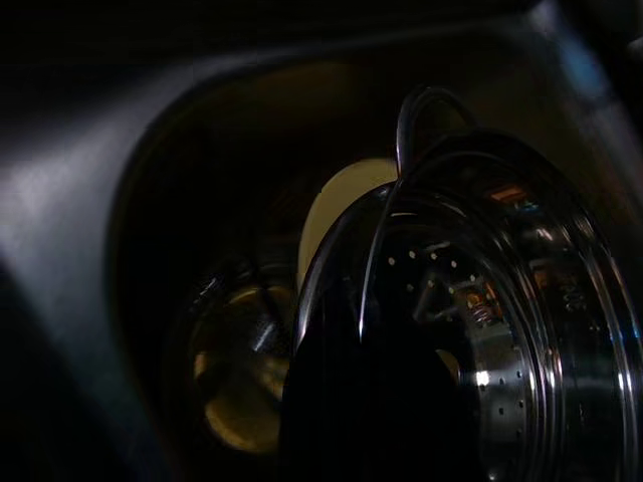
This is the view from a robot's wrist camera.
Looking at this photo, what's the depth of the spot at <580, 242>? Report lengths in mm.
177 mm
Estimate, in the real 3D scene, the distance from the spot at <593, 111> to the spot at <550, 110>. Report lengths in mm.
34 mm
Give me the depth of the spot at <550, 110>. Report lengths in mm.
319 mm
